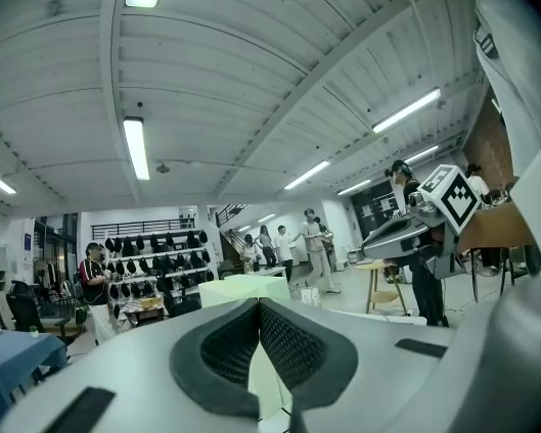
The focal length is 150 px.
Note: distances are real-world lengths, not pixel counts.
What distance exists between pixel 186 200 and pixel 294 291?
349.3 cm

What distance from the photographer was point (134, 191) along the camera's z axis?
2.329 metres

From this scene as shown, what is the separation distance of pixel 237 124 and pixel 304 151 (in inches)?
61.90

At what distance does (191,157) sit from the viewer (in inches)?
93.31

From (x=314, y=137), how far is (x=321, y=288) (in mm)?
3178

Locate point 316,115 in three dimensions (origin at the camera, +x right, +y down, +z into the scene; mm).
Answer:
(727, -1541, 2137)

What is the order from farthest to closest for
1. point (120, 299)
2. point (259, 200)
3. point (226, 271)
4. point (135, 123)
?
point (259, 200), point (226, 271), point (120, 299), point (135, 123)

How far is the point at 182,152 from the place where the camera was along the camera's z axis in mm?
2171

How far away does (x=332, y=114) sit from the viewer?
2150 millimetres

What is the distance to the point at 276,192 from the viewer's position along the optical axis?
16.530 feet

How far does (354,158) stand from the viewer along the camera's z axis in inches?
147.03

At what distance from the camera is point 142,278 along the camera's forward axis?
6.817ft

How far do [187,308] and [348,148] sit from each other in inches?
174.80

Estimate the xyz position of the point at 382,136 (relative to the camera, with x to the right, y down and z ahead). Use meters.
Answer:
(2.272, -1.608, 2.607)

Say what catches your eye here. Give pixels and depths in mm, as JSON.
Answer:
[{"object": "slabs", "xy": [243, 291], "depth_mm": 261}]

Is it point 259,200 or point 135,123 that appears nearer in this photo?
point 135,123

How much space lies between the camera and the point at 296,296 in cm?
315.7

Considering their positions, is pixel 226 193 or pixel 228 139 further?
pixel 226 193
